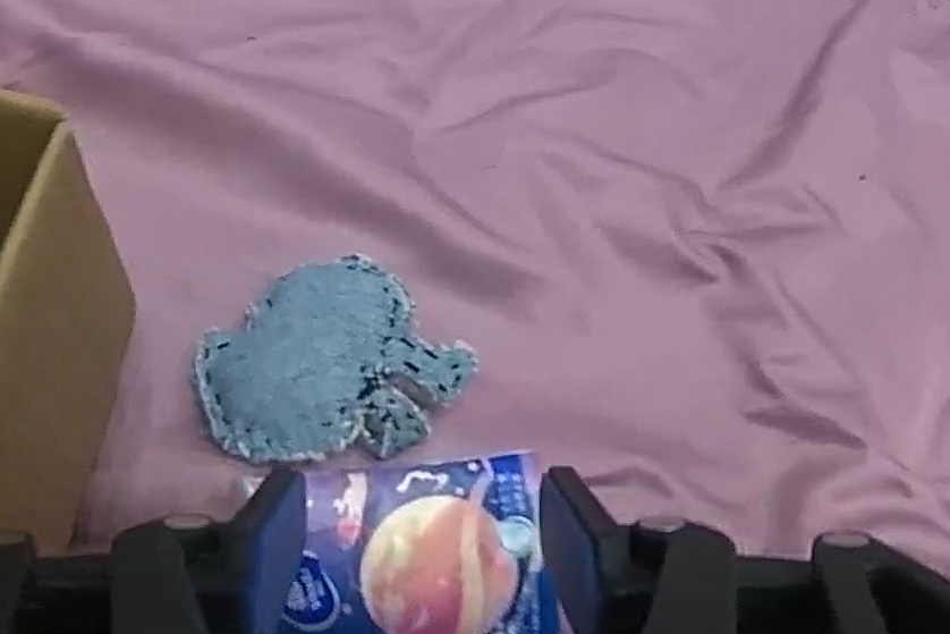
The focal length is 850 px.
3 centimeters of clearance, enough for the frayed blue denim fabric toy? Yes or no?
no
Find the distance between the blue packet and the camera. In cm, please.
Estimated at 18.6 centimeters.
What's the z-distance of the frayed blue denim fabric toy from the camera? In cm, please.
Roughly 20.2 centimeters from the viewpoint.
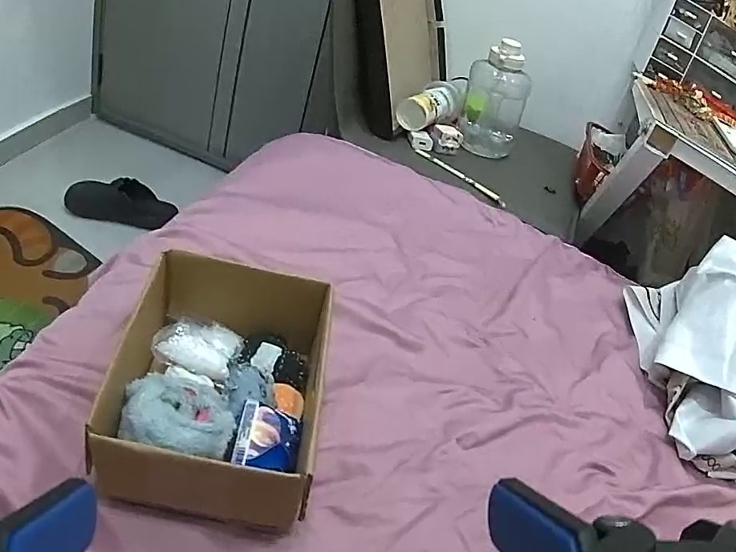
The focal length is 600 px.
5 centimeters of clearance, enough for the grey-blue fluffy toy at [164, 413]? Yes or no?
no
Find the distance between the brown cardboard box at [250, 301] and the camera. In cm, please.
Estimated at 53.8 centimeters.
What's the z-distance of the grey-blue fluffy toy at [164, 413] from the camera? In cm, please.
Roughly 41.3 centimeters from the viewpoint.
